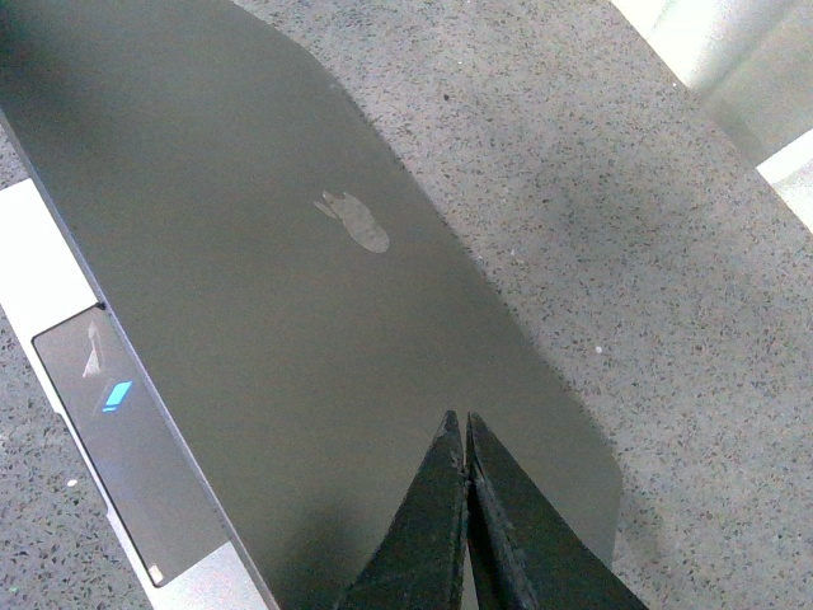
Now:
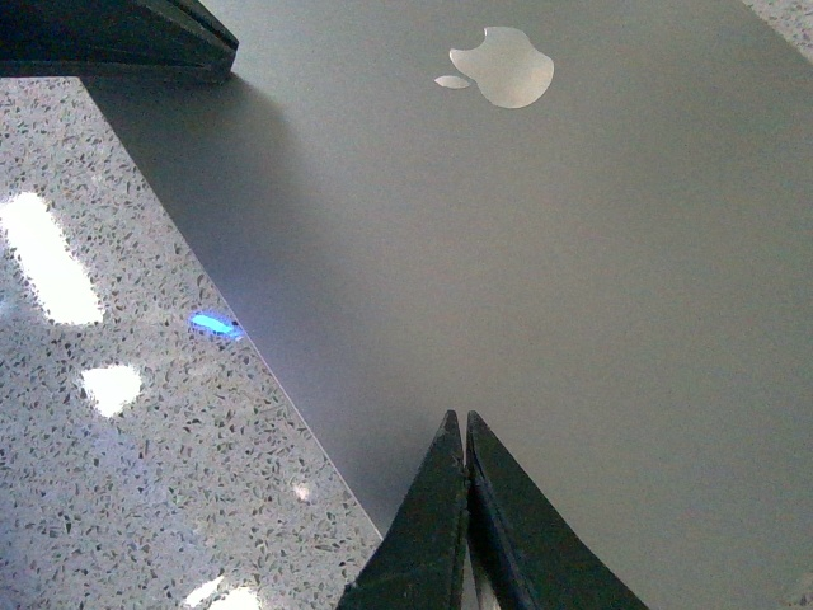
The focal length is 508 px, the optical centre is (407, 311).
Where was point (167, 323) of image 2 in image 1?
[10, 467]
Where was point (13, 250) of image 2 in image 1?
out of view
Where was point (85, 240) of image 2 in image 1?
out of view
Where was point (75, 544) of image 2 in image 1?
out of view
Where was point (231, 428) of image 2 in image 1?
[53, 560]
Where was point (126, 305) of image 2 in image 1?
out of view
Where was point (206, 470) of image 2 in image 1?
[23, 597]
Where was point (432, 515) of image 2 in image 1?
on the gripper
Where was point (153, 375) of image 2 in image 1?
out of view
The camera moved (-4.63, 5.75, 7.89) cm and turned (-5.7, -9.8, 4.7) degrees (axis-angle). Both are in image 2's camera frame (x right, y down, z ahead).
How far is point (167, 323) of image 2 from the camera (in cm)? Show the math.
Match in image 1: (10, 467)
Lens distortion: small
Corrected for the turn = (10, 467) rotated by (5.7, 9.8, -4.7) degrees = (152, 425)
Disparity in y = 425 − 323 = 102 px
Pixels from centre = 425 − 311 = 114 px
Depth = (focal length × move down − pixels from centre × move ahead) ÷ disparity = (508 × 5.75 − 114 × 7.89) ÷ 102 = (2921 − 899.46) ÷ 102 = 2021.54 ÷ 102 = 19.8 cm
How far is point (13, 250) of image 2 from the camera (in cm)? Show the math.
Match in image 1: out of view, so can't triangulate
Estimated depth ≈ 20.4 cm
